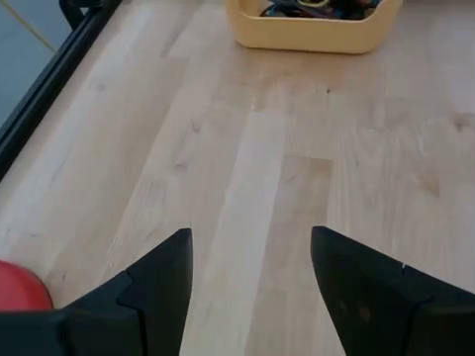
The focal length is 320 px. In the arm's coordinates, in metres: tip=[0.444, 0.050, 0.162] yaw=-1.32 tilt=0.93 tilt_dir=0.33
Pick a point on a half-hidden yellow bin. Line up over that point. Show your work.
Half-hidden yellow bin: at (315, 35)
Going straight down, the gripper lands at: (256, 321)
Gap right in the image ≈ 0.083 m
Gap up in the image ≈ 0.292 m
Image right, in the arm's axes = (cos(yaw), sin(yaw)) = (cos(-1.32), sin(-1.32)) = (0.248, -0.969)
Image up, in the arm's axes = (-sin(yaw), cos(yaw)) = (0.969, 0.248)
Move = gap right · image right + gap up · image up = 0.083 · (0.248, -0.969) + 0.292 · (0.969, 0.248) = (0.304, -0.008) m
New position = tip + move = (0.444, 0.050) + (0.304, -0.008) = (0.748, 0.042) m
Length of the move = √(0.304² + (-0.008)²) = 0.304 m
Lined up before the move (within 0.02 m)? 0.304 ≥ 0.02, so no
